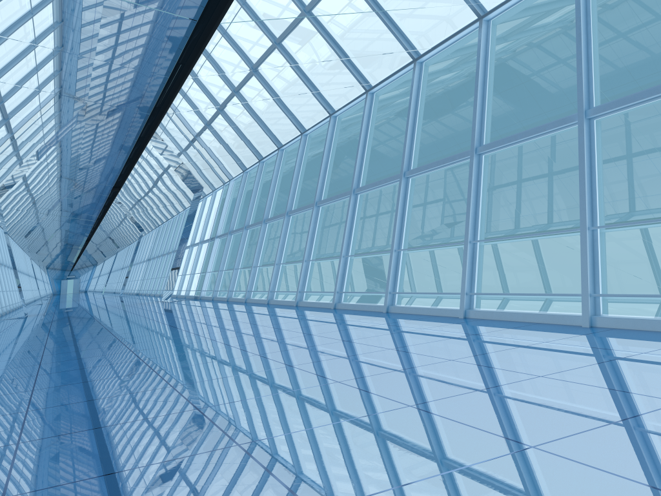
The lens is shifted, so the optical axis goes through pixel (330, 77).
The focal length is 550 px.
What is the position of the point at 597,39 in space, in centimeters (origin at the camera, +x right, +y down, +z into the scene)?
(2725, -393, 5580)

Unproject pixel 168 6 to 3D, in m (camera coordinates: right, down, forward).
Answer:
(-1.78, -0.78, 5.99)

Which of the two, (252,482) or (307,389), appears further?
(307,389)

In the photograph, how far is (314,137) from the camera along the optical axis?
38718 millimetres

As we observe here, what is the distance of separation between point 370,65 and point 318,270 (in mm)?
24234

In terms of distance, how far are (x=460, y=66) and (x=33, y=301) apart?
3791cm

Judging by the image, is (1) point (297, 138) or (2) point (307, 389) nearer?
(2) point (307, 389)

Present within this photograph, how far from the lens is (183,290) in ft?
69.0

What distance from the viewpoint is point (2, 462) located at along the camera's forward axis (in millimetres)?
2769

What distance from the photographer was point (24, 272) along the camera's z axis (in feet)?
115

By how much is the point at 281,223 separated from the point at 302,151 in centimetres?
1834

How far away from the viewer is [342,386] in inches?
149

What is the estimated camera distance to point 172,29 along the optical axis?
6.49 meters

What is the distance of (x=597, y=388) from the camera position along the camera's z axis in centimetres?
315

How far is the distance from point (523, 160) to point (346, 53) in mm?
44378

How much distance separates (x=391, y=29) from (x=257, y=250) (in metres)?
10.3

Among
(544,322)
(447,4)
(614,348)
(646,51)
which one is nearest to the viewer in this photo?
(614,348)

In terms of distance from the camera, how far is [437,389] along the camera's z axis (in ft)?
11.3

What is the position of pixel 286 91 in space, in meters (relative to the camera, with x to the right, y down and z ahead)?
(-0.83, 0.26, 10.43)

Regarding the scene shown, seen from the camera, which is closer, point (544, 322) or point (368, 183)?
point (544, 322)

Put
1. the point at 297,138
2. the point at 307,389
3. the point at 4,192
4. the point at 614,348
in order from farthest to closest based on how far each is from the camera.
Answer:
the point at 4,192 → the point at 297,138 → the point at 614,348 → the point at 307,389

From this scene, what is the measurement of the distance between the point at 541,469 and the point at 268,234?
31.7m

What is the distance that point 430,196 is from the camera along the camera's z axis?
41.8 m
